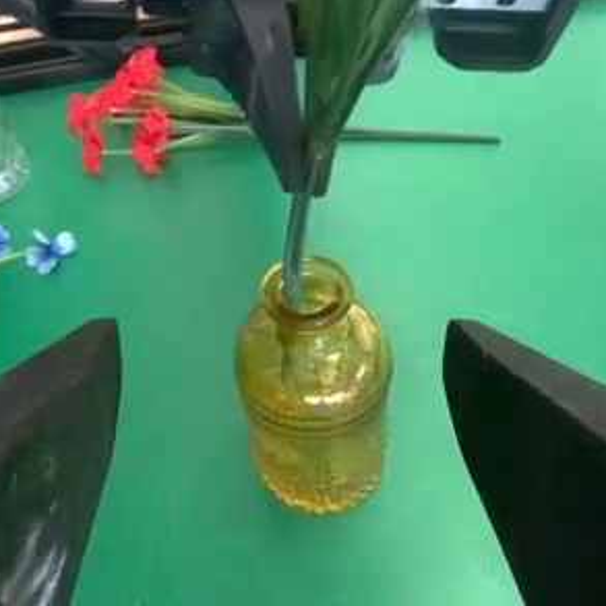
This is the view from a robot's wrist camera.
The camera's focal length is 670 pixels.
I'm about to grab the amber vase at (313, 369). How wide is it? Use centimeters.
5.9 centimeters

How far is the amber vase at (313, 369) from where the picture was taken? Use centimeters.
25.2 centimeters

